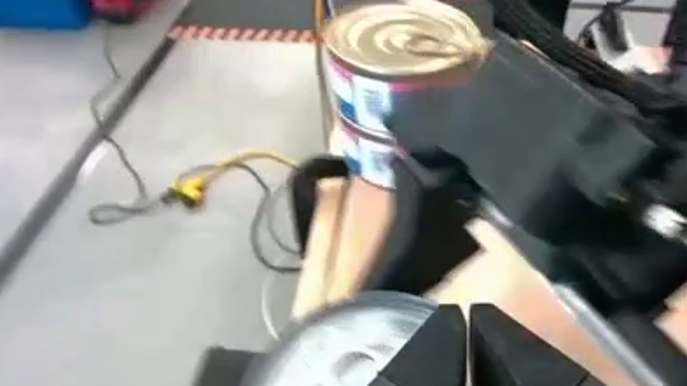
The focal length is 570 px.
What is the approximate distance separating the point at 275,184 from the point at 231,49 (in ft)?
2.984

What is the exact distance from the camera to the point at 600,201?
4.33 inches

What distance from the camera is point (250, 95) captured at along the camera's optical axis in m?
2.277

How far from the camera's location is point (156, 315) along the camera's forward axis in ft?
5.045

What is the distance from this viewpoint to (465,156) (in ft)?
0.451

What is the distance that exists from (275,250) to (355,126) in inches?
53.88

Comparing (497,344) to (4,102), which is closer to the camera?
(497,344)

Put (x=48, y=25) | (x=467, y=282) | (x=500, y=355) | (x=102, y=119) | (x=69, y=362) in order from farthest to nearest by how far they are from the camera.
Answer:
(x=48, y=25)
(x=102, y=119)
(x=69, y=362)
(x=467, y=282)
(x=500, y=355)

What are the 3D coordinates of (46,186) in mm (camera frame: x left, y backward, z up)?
(949, -1957, 18)

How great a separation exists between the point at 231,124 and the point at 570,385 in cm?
213.3

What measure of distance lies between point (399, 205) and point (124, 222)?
173.3 centimetres

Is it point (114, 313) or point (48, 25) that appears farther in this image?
point (48, 25)

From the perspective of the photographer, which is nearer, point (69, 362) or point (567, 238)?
point (567, 238)

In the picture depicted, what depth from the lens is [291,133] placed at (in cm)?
207.9

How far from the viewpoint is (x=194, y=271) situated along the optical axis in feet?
5.379

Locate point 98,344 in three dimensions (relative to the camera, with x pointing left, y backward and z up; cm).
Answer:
(61.0, -148.5, -38.5)

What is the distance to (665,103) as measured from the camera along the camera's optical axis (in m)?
0.150

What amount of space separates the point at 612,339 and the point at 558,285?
0.080 ft

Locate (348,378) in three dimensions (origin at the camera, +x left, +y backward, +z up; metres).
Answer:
(-0.002, -0.188, -0.062)

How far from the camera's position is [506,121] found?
0.426ft

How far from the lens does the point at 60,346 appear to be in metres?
1.491

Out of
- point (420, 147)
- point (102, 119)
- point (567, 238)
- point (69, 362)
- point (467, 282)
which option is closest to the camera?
point (567, 238)

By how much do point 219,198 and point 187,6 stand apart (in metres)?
1.392
